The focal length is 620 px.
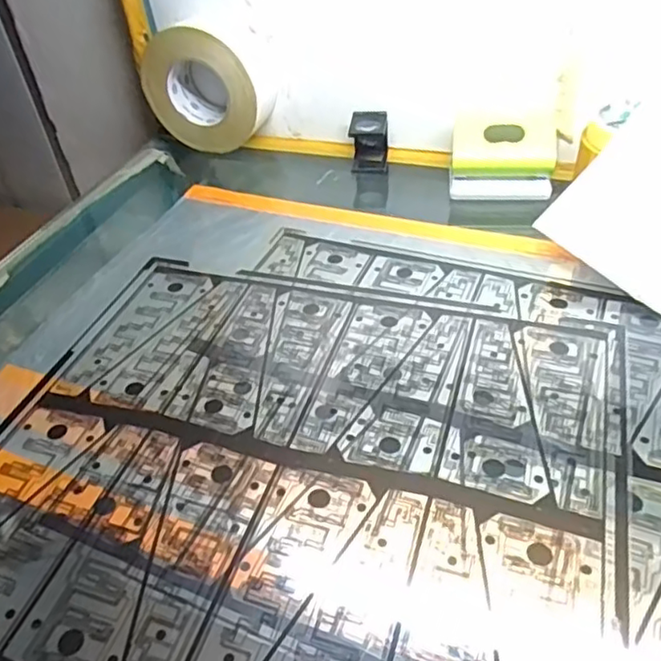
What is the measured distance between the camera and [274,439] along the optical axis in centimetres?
41.5

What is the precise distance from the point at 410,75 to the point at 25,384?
19.58 inches

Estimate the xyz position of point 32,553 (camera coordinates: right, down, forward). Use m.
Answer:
(-0.177, 0.132, 0.369)

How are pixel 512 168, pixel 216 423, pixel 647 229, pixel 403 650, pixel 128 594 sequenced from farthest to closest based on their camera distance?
pixel 512 168 > pixel 647 229 > pixel 216 423 > pixel 128 594 > pixel 403 650

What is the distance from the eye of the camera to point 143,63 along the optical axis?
701 mm

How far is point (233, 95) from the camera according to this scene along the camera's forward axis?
2.247 feet

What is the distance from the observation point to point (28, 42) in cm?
86.9

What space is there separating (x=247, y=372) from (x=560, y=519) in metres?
0.235

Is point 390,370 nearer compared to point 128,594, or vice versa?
point 128,594

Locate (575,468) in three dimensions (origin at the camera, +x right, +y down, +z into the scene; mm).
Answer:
(150, 84, 380)

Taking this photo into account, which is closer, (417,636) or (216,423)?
(417,636)

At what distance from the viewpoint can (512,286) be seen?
0.517m

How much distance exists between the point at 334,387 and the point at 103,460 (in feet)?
0.537

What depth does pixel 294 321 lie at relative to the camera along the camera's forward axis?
50.5 cm

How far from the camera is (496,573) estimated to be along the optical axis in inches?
13.19

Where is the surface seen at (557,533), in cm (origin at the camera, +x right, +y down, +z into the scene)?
(12.8, 11.4, 34.9)

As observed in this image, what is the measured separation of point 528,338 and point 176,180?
1.738ft

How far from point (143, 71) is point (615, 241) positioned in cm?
54.1

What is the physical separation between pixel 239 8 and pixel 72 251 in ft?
1.054

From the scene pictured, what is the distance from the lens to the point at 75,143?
95.5 centimetres

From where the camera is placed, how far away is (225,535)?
14.38 inches

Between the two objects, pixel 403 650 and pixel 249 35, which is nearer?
pixel 403 650

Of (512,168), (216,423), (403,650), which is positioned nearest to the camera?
(403,650)
